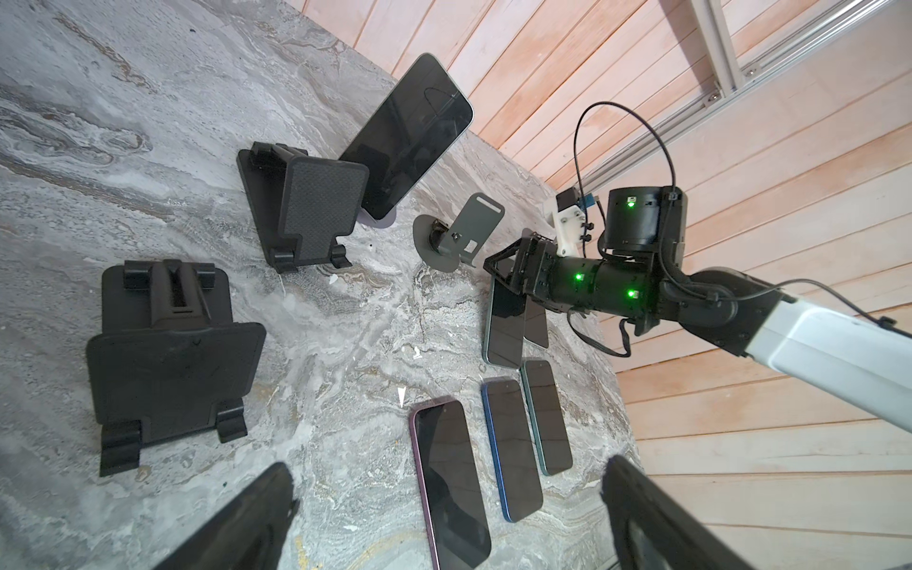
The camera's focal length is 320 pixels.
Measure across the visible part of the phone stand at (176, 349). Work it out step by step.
Real size: about 11.0 cm
Opposite edges: (166, 259), (186, 434)
Size in pixels = sqrt((186 - 166)^2 + (434 - 259)^2) = 176 px
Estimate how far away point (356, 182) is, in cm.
27.6
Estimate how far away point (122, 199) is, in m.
0.238
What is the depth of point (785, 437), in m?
0.541
